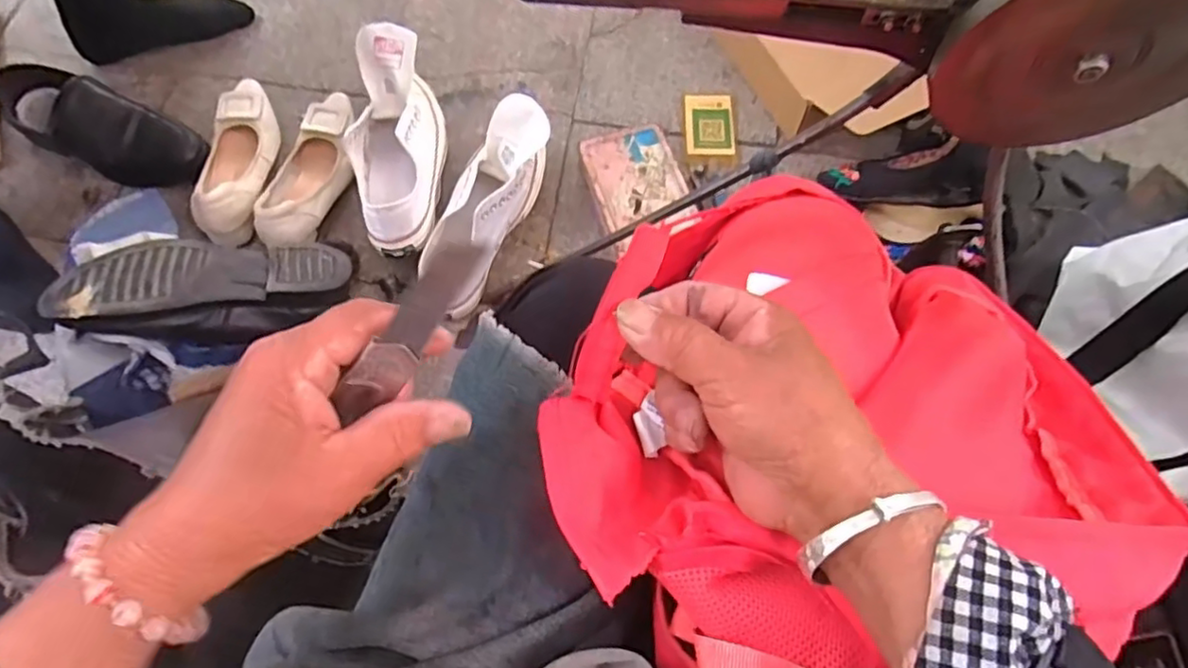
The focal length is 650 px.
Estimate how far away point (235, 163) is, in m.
0.81
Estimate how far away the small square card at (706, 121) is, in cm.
90.9
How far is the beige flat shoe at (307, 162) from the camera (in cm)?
83.9
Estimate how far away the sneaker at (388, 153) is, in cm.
79.3
